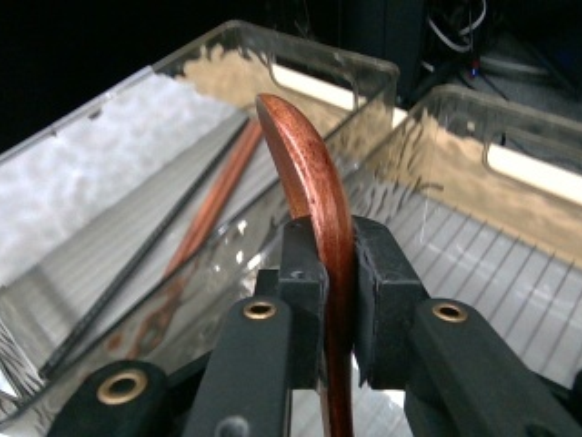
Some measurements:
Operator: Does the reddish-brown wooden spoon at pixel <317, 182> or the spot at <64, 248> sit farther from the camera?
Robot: the spot at <64, 248>
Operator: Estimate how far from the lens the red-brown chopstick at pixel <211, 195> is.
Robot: 28.9 cm
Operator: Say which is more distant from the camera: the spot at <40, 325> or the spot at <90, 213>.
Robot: the spot at <90, 213>
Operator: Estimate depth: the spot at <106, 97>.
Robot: 26.5 cm
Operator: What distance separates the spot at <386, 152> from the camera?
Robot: 20.4 cm
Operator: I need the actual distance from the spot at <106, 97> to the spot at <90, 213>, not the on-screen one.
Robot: 8.6 cm
